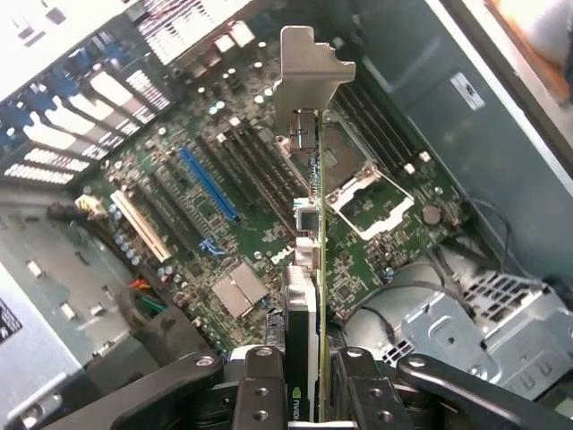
- the surface at column 19, row 132 observed depth: 0.258 meters
- farther from camera (the surface at column 504, row 64 vs the surface at column 503, row 342): the surface at column 503, row 342
- the surface at column 129, row 370 to the surface at column 243, row 99 dist: 0.273 meters
